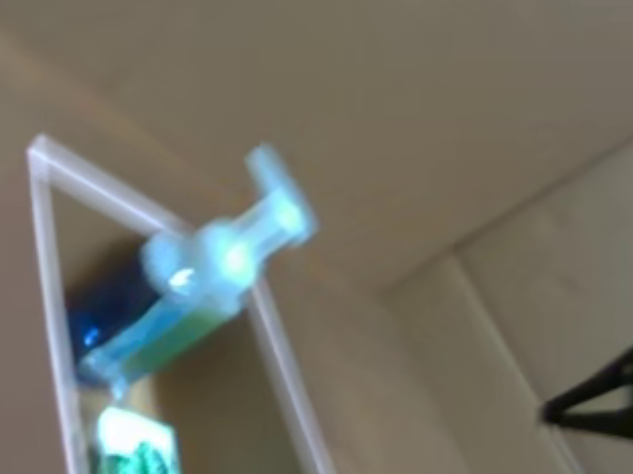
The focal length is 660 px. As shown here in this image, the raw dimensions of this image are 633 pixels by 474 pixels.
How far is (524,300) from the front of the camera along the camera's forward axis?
3.674 ft

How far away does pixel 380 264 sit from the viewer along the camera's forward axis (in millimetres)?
1116

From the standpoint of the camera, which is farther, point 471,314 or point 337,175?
point 471,314

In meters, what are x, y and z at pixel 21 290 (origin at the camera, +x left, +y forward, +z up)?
(0.120, 0.253, -0.021)

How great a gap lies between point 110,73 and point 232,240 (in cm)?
38.8

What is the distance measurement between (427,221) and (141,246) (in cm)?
74.6

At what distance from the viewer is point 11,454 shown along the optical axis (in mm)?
219

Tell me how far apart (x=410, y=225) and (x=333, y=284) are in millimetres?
212

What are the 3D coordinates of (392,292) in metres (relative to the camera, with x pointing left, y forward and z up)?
(-0.129, 1.208, -0.100)

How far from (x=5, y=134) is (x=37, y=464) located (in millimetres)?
311

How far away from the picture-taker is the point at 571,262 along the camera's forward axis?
110.6 centimetres

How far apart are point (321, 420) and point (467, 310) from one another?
1.922ft

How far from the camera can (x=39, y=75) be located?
21.40 inches

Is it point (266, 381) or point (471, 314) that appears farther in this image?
point (471, 314)

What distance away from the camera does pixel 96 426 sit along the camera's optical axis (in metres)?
0.346

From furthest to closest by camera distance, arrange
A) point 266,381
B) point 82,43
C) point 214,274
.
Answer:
point 82,43 → point 266,381 → point 214,274

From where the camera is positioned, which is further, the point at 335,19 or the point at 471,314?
the point at 471,314

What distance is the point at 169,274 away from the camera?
0.339 m

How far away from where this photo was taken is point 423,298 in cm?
119.9

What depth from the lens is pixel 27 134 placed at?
1.558ft

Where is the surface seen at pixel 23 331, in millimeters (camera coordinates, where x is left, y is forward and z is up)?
(115, 242, -37)

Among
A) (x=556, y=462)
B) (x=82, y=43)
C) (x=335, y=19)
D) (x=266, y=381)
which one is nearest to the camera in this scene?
(x=266, y=381)

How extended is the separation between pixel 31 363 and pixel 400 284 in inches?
39.27
